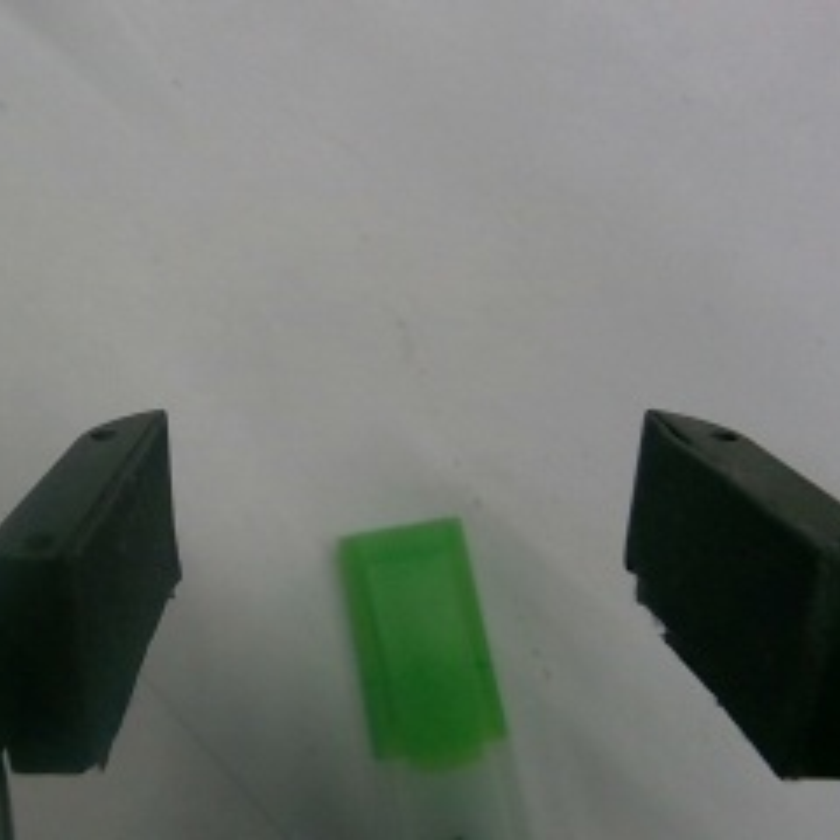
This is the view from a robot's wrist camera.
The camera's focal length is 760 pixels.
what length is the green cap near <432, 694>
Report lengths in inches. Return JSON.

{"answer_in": 1.6}

